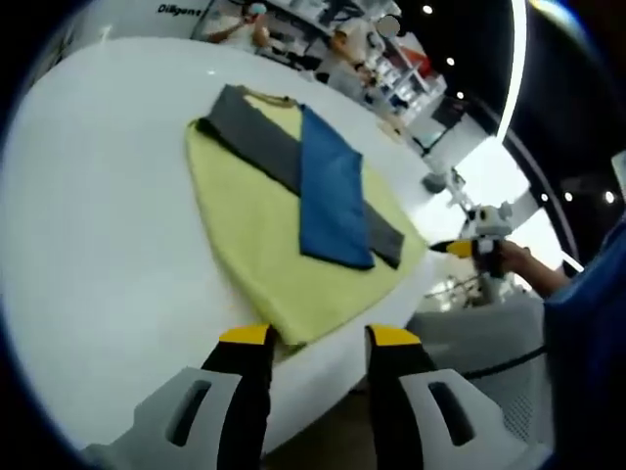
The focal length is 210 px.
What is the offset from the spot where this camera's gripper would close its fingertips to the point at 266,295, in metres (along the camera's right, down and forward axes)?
(-0.033, -0.009, 0.013)

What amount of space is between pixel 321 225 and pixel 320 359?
12.9cm

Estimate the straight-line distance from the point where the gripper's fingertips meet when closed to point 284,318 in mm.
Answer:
24

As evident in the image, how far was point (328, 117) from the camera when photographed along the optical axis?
0.530 meters

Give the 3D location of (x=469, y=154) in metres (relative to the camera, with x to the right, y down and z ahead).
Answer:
(3.818, -2.038, 3.941)

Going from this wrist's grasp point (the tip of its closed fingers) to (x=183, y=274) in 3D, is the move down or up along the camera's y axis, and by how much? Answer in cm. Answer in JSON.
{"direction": "up", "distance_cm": 2.5}

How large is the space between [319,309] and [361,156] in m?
0.356

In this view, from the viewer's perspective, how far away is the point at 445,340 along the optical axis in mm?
169

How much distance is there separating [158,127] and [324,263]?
0.235 metres

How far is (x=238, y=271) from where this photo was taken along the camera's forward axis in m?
0.135

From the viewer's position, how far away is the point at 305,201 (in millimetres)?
223

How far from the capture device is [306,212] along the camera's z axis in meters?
0.212

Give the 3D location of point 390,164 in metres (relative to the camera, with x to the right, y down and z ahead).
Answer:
(0.231, -0.221, 0.605)

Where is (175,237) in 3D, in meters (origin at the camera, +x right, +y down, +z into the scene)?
(-0.099, 0.002, 0.120)

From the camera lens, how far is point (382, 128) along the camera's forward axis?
3.602 ft

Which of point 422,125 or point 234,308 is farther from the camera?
point 422,125

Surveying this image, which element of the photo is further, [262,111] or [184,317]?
[262,111]

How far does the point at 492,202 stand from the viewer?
3.760 meters

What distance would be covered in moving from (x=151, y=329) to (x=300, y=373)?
99 millimetres

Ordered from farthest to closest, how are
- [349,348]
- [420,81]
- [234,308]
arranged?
[420,81], [349,348], [234,308]

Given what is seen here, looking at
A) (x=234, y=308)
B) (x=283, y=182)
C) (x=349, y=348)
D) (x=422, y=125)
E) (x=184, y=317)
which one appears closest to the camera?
(x=184, y=317)

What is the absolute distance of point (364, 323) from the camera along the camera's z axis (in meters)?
0.175

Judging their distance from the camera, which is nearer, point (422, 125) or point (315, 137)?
point (315, 137)

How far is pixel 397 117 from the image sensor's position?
2.664 m

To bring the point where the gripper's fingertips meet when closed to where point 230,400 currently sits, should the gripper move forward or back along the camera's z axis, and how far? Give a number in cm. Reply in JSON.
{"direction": "back", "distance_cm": 7.9}

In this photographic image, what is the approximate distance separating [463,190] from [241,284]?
4.475m

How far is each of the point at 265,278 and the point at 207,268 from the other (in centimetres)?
4.2
